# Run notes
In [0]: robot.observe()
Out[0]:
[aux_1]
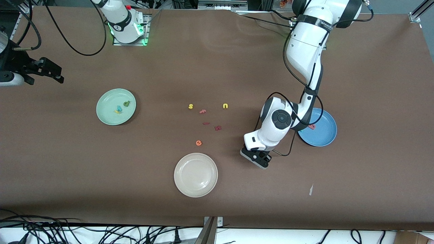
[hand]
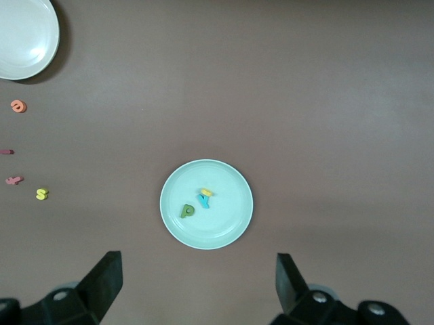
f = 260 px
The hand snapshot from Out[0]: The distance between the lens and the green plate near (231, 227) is 22.8 inches.
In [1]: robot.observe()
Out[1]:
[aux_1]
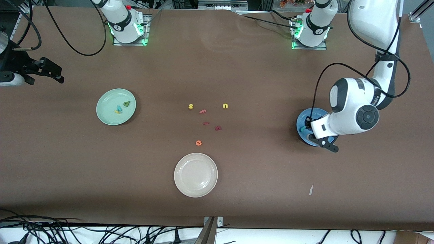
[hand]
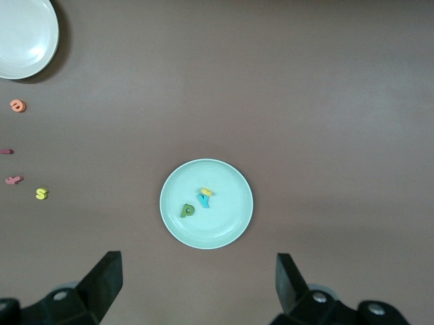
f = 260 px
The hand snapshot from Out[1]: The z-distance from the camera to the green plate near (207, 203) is 22.6 inches.
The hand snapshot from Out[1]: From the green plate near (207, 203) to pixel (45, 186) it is 14.4 inches.
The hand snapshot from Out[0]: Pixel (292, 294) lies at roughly 4.5 inches from the camera.
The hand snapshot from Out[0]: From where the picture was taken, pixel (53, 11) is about 20.3 inches away.
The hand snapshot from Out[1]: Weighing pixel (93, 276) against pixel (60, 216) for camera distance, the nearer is pixel (93, 276).
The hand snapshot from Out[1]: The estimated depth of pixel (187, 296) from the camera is 24.0 inches.
